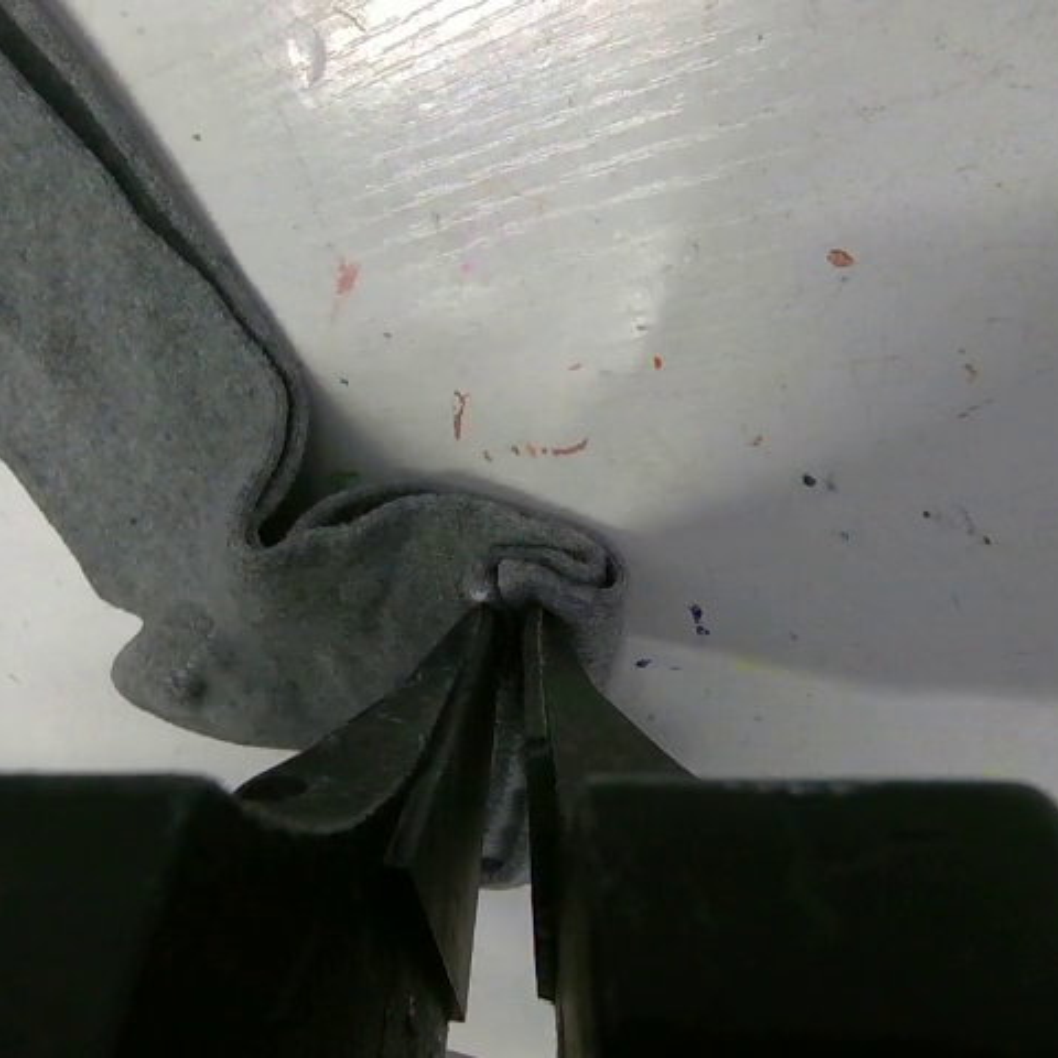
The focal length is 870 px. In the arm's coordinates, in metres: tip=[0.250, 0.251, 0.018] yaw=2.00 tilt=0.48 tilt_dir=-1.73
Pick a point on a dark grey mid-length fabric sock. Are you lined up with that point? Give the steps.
Dark grey mid-length fabric sock: at (7, 221)
Going straight down, the gripper lands at: (511, 632)
Gap right in the picture ≈ -0.097 m
Gap up in the picture ≈ 0.060 m
Picture right, in the arm's axes = (cos(yaw), sin(yaw)) = (cos(2.00), sin(2.00)) = (-0.416, 0.909)
Picture up, in the arm's axes = (-sin(yaw), cos(yaw)) = (-0.909, -0.416)
Move = gap right · picture right + gap up · picture up = -0.097 · (-0.416, 0.909) + 0.060 · (-0.909, -0.416) = (-0.014, -0.113) m
Target = tip + move = (0.250, 0.251) + (-0.014, -0.113) = (0.236, 0.138) m
Length of the move = √((-0.014)² + (-0.113)²) = 0.114 m
Lined up (within 0.02 m)? 0.114 ≥ 0.02, so no
